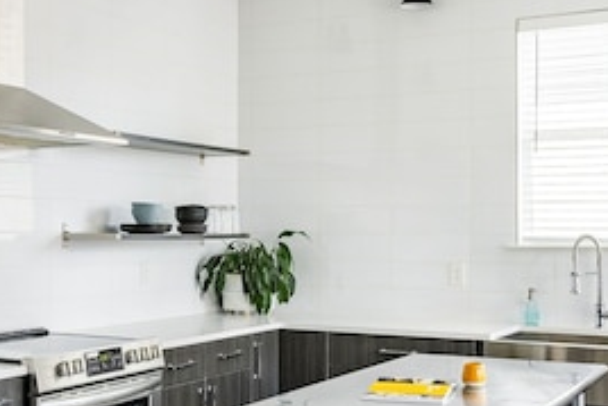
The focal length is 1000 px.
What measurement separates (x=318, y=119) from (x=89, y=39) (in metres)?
1.53

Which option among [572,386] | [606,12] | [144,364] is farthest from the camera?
[606,12]

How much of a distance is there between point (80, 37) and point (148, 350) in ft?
5.30

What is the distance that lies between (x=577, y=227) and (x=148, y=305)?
2.23 m

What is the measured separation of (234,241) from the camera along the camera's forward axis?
5.92 m

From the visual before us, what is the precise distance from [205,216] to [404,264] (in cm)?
115

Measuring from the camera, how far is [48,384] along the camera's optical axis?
3.45 meters

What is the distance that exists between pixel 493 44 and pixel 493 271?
3.92ft

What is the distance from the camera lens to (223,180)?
587cm

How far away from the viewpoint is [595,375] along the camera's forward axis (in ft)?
11.3

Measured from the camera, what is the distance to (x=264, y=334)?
16.5 ft

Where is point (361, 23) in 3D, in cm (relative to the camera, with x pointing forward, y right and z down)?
(566, 32, -101)

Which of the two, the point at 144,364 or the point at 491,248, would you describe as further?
the point at 491,248

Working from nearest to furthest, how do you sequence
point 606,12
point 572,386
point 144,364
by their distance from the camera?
point 572,386 → point 144,364 → point 606,12

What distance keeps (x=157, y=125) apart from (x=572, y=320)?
7.74 ft

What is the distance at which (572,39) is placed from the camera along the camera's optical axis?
16.9 ft

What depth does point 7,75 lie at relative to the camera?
403 centimetres

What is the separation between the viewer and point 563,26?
203 inches

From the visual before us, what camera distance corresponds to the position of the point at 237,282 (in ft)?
18.1

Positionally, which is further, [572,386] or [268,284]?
[268,284]

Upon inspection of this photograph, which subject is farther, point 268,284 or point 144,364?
point 268,284

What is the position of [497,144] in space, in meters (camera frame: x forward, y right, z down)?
(5.27, 1.02, -0.31)

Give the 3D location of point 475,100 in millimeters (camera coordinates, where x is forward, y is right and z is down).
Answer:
(5349, 908, -541)
